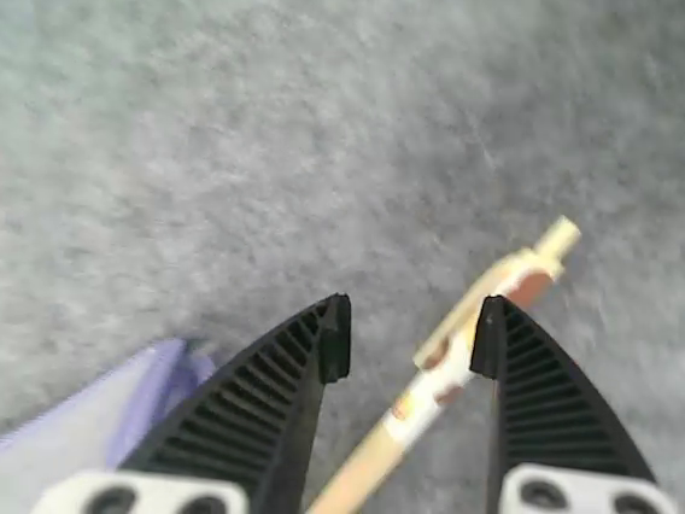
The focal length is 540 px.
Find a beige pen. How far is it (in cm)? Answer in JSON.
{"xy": [526, 272], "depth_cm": 14.1}
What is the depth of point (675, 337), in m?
0.141
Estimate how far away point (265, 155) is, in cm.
16.9
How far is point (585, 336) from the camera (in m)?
0.146
